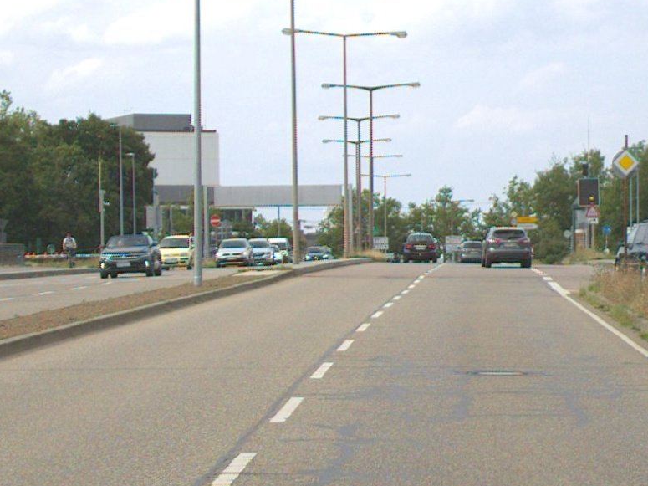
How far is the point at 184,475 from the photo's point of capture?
16643 millimetres

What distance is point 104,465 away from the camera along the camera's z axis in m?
17.2

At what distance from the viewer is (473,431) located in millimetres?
20039

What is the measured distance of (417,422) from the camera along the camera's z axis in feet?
69.0

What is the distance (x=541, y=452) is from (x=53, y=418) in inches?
172

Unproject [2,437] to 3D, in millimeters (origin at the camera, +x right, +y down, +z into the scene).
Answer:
(-2163, 1299, 19382)

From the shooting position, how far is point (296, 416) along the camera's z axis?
70.2 feet

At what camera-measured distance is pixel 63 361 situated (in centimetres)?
2868

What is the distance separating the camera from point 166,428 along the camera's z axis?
2026 cm

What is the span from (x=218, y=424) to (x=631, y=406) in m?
4.24

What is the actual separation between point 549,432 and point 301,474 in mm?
3713

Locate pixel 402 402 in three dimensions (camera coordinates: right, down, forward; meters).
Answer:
(0.64, 1.28, 23.09)

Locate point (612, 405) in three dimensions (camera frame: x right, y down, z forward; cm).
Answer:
(233, 131, 2314)

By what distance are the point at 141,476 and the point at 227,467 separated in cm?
72

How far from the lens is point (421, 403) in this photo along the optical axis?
909 inches

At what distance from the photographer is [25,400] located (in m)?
23.1
